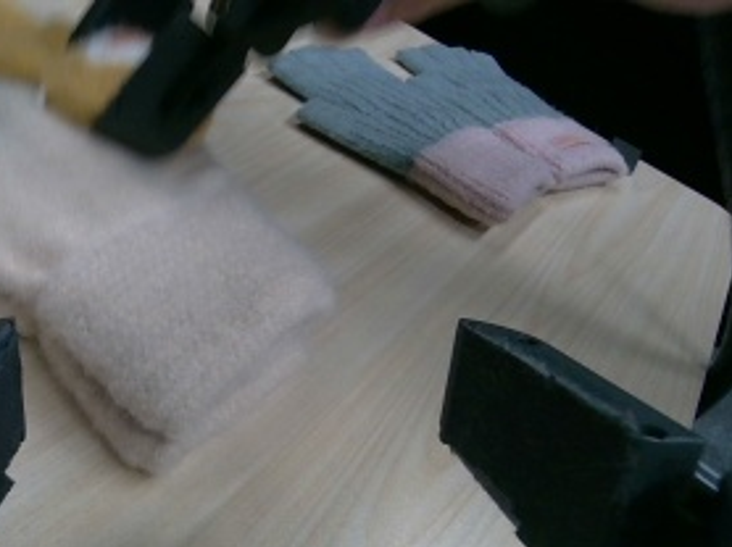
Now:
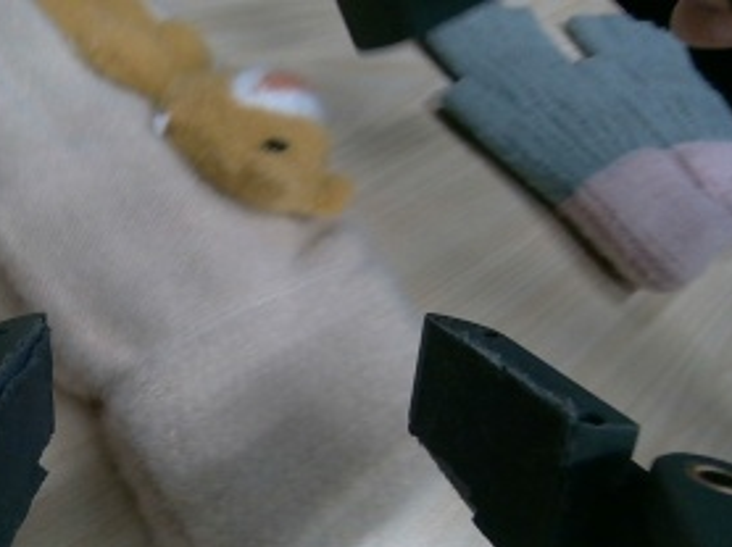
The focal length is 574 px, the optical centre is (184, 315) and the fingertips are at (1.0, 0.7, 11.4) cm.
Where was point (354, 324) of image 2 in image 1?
[220, 227]
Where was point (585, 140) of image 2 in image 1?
[418, 127]
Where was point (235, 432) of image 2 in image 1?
[128, 309]
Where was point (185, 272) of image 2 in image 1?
[76, 205]
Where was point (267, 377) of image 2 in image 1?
[150, 269]
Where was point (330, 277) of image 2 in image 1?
[199, 197]
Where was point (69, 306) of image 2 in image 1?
out of view
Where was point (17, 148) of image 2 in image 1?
out of view
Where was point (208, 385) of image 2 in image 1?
[104, 281]
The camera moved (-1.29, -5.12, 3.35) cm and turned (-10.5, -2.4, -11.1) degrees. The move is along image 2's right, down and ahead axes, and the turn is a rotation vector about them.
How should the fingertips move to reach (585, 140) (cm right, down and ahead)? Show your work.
Match in image 1: (418, 127)
Lens distortion: small
With the camera's turn undone = (418, 127) rotated by (10.5, 2.4, 11.1) degrees = (511, 55)
Parallax in y = 55 - 140 = -85 px
Pixels from centre = 55 - 315 = -260 px
Depth = (focal length * move down - pixels from centre * move ahead) / parallax = (574 * (-5.12) - (-260) * 3.35) / (-85) = (-2938.88 - (-871)) / (-85) = -2067.88 / (-85) = 24.3 cm
Right of the camera: about 17.2 cm
Down from the camera: about -7.6 cm
From the fingertips = (right, down, depth) - fingertips = (17.2, -7.6, 24.3) - (1.0, 0.7, 11.4) = (16.2, -8.3, 12.9) cm
Would the fingertips close on that exact spot? no
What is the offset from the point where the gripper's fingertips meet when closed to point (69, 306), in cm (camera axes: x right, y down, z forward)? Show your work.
Match in image 1: out of view, so can't triangulate
Depth: about 12.2 cm
Right of the camera = (x - centre x) * depth / focal length = (69 - 184) * 12.2 / 574 = -2.4 cm
Down from the camera = (y - centre y) * depth / focal length = (306 - 315) * 12.2 / 574 = -0.2 cm
From the fingertips = (right, down, depth) - fingertips = (-2.4, -0.2, 12.2) - (1.0, 0.7, 11.4) = (-3.4, -0.9, 0.8) cm
Would the fingertips close on that exact spot? maybe
